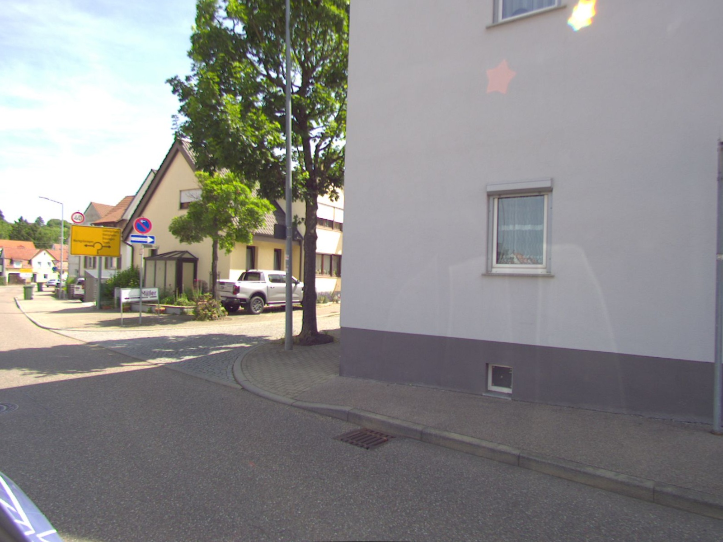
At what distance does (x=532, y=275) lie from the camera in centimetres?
554

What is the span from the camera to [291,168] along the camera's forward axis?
9318 millimetres

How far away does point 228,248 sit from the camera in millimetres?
18946

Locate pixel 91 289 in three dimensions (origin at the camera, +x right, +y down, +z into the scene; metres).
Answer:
(-17.31, 1.15, 29.09)

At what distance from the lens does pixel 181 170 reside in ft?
76.2

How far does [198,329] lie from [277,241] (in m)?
11.2

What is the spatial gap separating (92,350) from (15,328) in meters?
6.89

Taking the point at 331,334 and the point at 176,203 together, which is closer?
the point at 331,334

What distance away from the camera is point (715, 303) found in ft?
14.9

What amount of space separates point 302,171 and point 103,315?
41.8 feet

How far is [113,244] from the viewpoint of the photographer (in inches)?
942

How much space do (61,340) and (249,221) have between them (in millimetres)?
8746

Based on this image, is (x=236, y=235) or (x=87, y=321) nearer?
(x=87, y=321)

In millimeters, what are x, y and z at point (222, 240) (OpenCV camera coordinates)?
(-5806, -1264, 18843)

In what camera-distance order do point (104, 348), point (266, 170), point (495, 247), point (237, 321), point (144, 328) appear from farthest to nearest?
point (237, 321), point (144, 328), point (266, 170), point (104, 348), point (495, 247)

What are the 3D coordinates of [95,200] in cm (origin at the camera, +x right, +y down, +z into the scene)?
(-3289, -848, 5614)

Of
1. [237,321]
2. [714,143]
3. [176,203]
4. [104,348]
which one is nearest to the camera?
[714,143]

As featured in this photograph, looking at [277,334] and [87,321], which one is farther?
[87,321]

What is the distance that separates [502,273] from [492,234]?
52cm

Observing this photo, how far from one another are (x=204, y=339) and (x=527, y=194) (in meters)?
8.38

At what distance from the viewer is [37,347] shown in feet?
31.9

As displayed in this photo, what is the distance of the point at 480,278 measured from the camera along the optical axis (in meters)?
5.88

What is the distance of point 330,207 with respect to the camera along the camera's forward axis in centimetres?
2634
